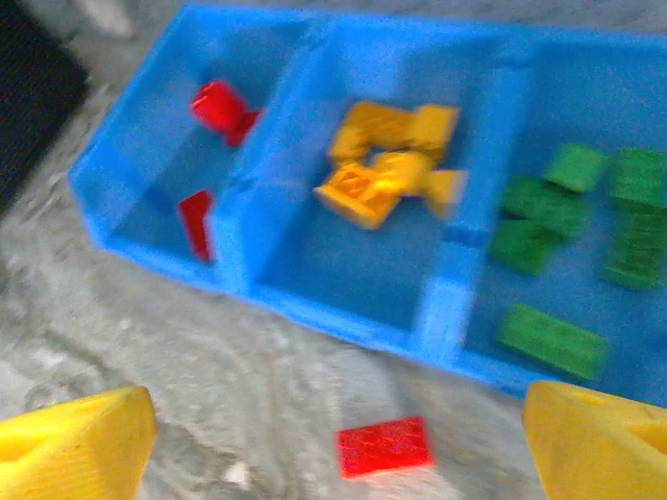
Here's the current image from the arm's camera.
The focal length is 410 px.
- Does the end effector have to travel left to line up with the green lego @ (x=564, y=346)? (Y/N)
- N
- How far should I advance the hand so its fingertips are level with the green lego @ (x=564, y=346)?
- Around 15.5 centimeters
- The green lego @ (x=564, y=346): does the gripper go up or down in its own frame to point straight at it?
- Down
